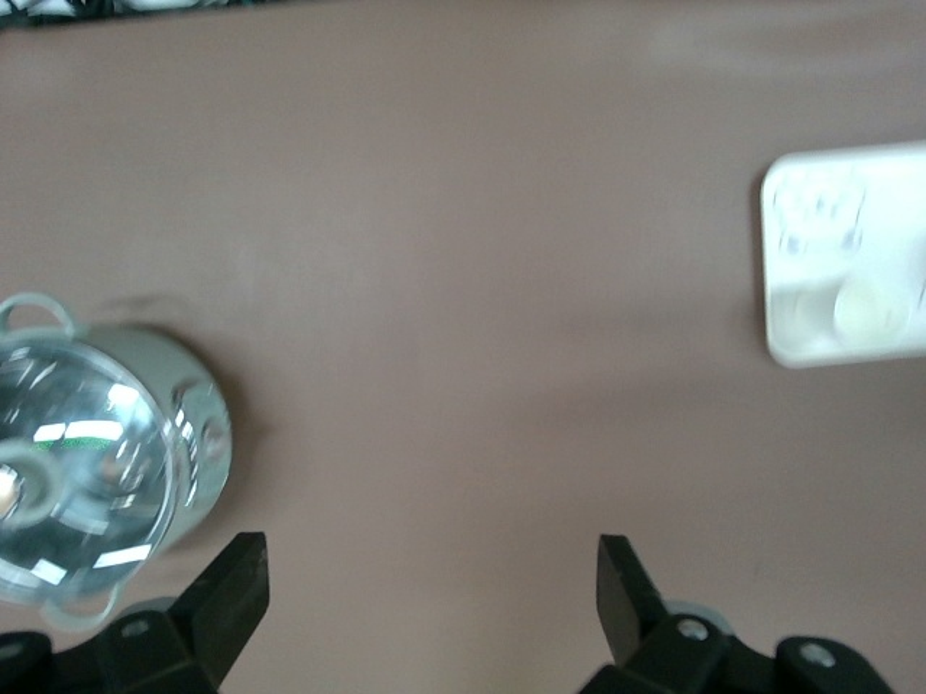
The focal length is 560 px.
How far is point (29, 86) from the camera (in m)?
0.587
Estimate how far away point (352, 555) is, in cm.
64.4
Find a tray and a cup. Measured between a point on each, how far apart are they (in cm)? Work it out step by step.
Tray: at (810, 340), depth ≈ 62.8 cm
Cup: at (865, 305), depth ≈ 62.7 cm
Offset in the image plane ≈ 7.3 cm
Depth offset = 62.8 - 62.7 = 0.1 cm
Distance = √(offset in the image plane² + depth offset²) = √(7.3² + 0.1²) = 7.3 cm
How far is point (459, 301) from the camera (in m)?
0.619
